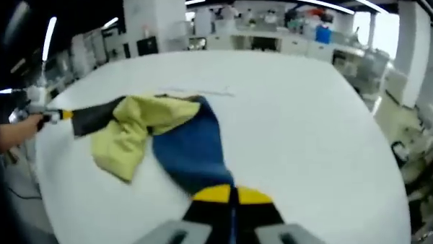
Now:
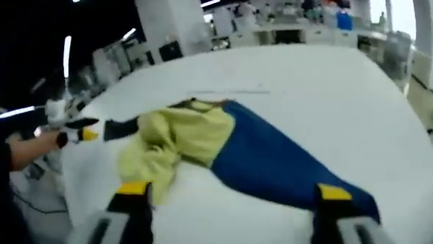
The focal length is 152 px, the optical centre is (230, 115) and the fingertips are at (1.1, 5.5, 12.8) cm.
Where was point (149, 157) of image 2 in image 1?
[120, 139]
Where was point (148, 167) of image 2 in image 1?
[118, 149]
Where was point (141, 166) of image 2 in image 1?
[113, 149]
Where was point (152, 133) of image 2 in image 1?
[126, 114]
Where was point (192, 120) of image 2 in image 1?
[161, 108]
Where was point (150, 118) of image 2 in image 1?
[125, 101]
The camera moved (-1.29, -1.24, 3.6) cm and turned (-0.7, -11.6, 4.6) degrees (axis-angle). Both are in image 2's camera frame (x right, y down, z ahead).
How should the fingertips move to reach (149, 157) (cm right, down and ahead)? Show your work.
Same point in image 1: (120, 139)
Lens distortion: too large to triangulate
Depth ≈ 22.8 cm
Right of the camera ≈ -14.0 cm
Down from the camera ≈ 7.2 cm
Offset = (right, down, depth) - fingertips = (-14.0, 7.2, 22.8) - (1.1, 5.5, 12.8) = (-15.1, 1.7, 10.0) cm
Between the fingers? no
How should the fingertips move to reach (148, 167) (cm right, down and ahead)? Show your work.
Same point in image 1: (118, 149)
Lens distortion: too large to triangulate
Depth ≈ 22.1 cm
Right of the camera ≈ -13.9 cm
Down from the camera ≈ 8.8 cm
Offset = (right, down, depth) - fingertips = (-13.9, 8.8, 22.1) - (1.1, 5.5, 12.8) = (-15.0, 3.3, 9.3) cm
Between the fingers? no
